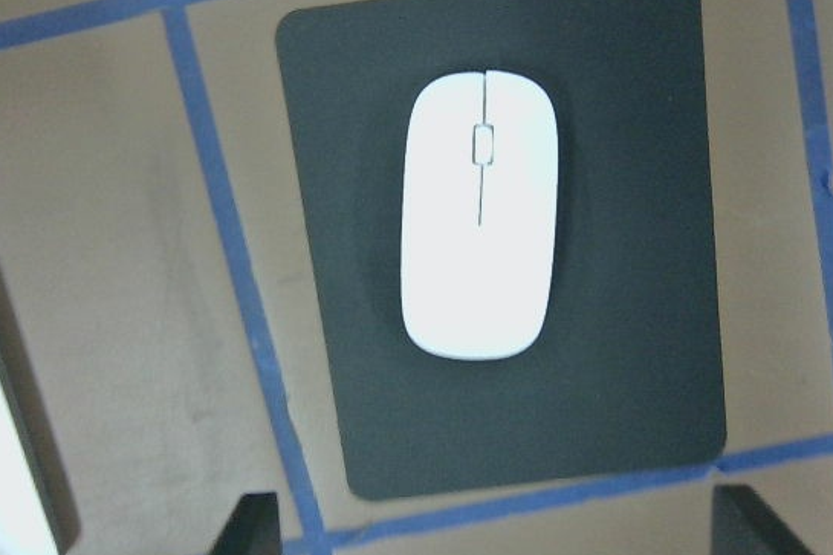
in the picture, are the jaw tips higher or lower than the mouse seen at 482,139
In the picture, the jaw tips appear lower than the mouse seen at 482,139.
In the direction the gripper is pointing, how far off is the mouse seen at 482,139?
The mouse seen at 482,139: 117 mm.
